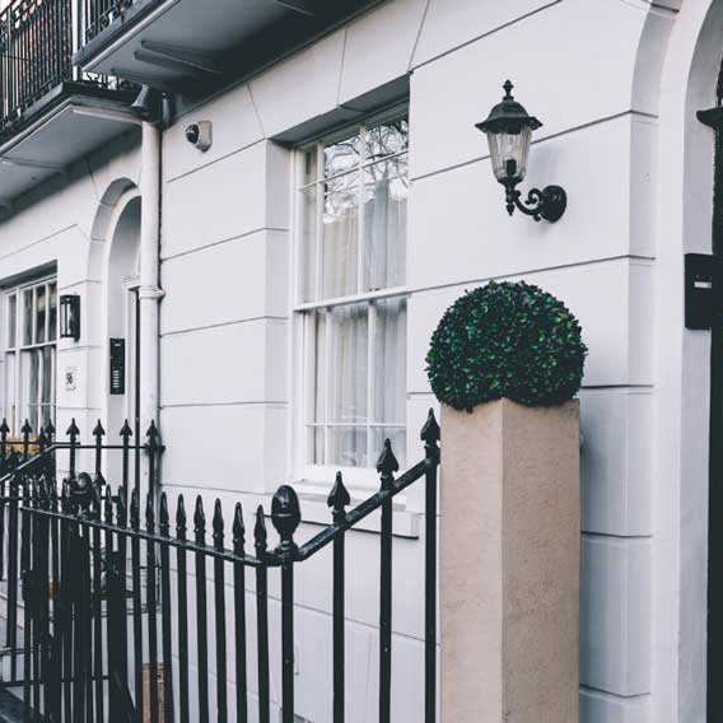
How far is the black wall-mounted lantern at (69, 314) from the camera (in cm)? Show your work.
Endpoints: (70, 293), (69, 340)
True size ≈ 37.2 cm
Size in the image = √((70 − 69)² + (340 − 293)²) = 47 px
Focal length ≈ 1150 px
Depth = focal length × true size / size in the image = 1150 × 37.2 / 47 = 910.2 cm
